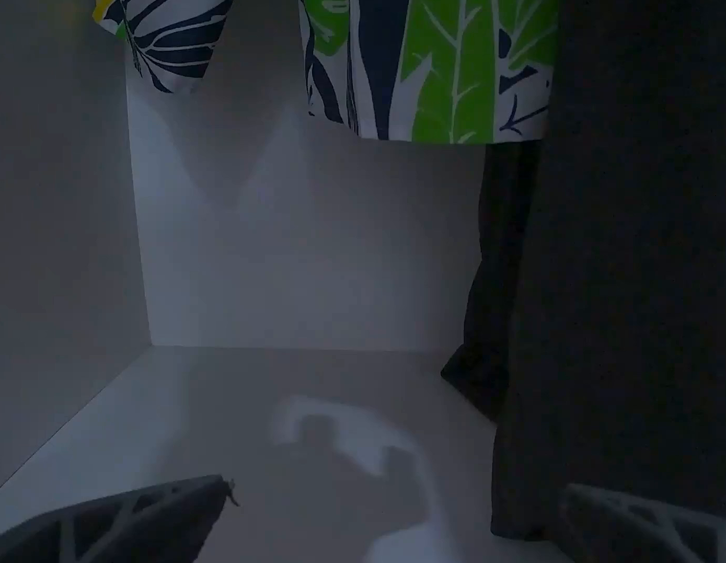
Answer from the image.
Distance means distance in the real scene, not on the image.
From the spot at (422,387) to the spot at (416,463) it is 16 centimetres.
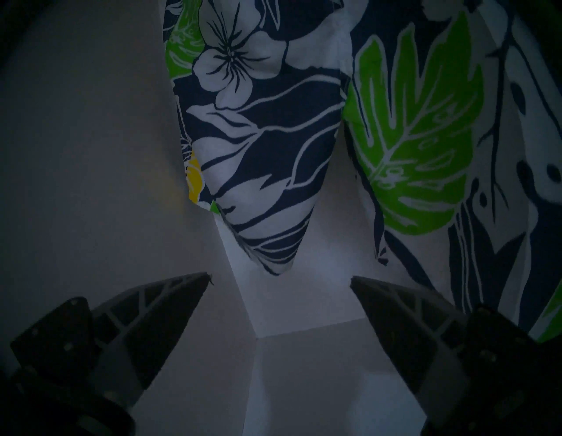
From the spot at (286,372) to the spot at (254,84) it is 52 centimetres.
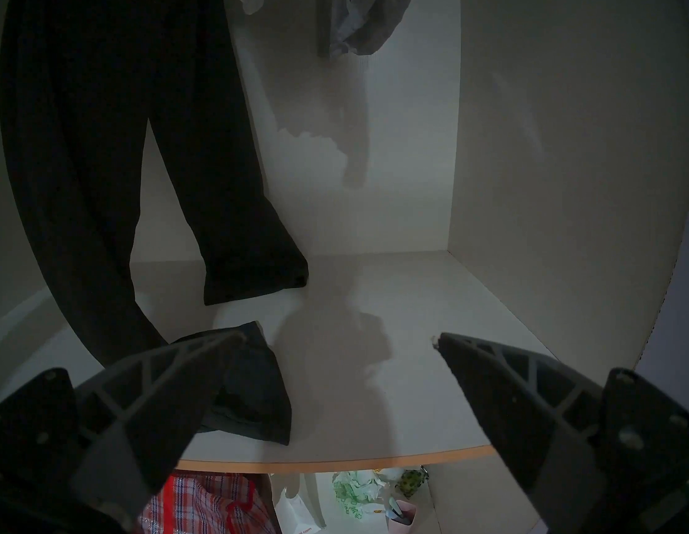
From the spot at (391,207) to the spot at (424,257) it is 14 centimetres.
